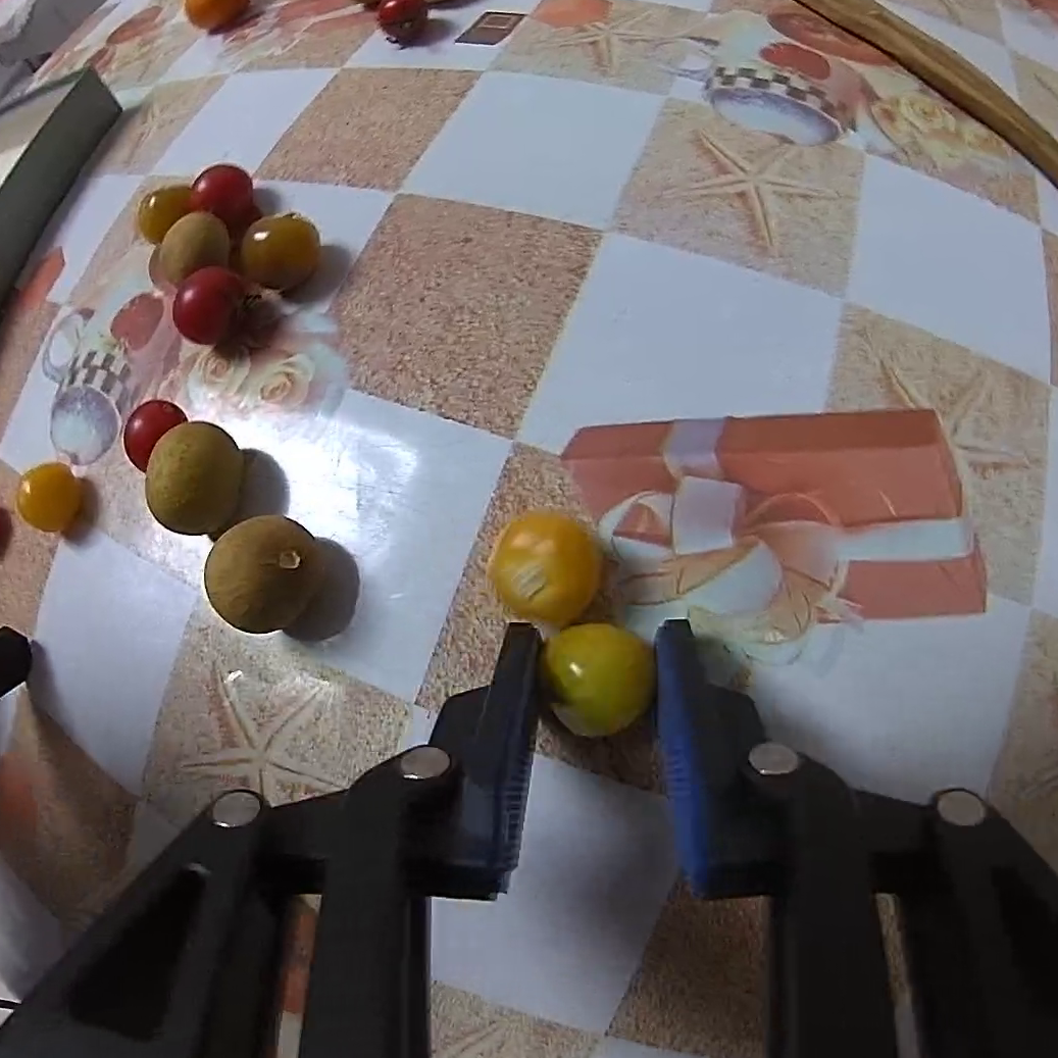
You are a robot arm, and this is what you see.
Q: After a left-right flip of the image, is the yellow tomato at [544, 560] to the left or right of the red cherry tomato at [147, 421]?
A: Left.
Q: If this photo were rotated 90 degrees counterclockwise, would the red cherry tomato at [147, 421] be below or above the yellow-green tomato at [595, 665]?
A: Below.
